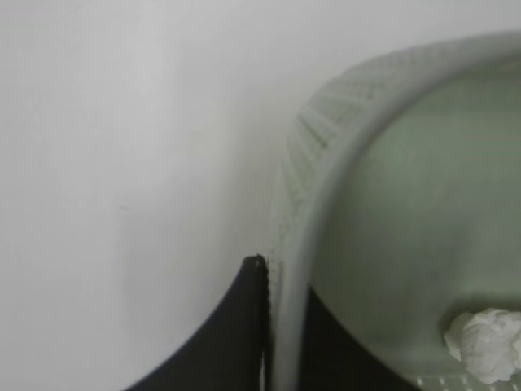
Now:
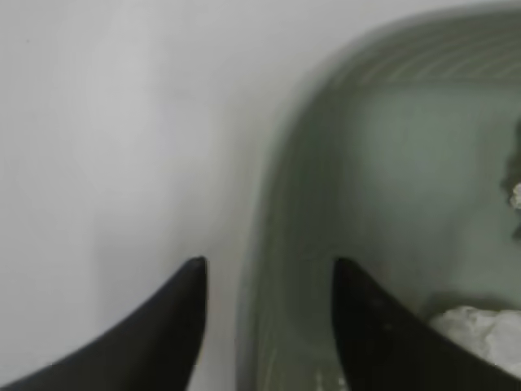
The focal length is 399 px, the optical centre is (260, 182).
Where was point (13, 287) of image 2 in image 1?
[118, 113]
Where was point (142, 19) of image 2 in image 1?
out of view
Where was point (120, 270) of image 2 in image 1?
[214, 103]
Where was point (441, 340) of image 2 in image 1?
on the gripper
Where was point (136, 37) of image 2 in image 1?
out of view
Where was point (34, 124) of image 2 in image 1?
out of view
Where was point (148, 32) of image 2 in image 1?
out of view
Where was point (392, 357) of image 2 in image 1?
on the gripper
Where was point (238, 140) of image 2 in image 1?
out of view
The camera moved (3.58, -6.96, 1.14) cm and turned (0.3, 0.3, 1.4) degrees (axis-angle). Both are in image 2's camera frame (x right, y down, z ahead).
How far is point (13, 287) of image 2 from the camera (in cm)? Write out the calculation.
Same point in image 1: (118, 113)
Lens distortion: small
With the camera's turn undone = (118, 113) rotated by (-0.3, -0.3, -1.4) degrees = (114, 119)
Shift in y = 119 - 287 = -168 px
Pixels from centre = 119 - 182 = -63 px
Depth = (focal length * move down - pixels from centre * move ahead) / shift = (399 * (-6.96) - (-63) * 1.14) / (-168) = (-2777.04 - (-71.82)) / (-168) = -2705.22 / (-168) = 16.1 cm
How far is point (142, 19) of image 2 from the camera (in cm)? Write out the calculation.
Same point in image 1: out of view, so can't triangulate
Depth: about 14.5 cm
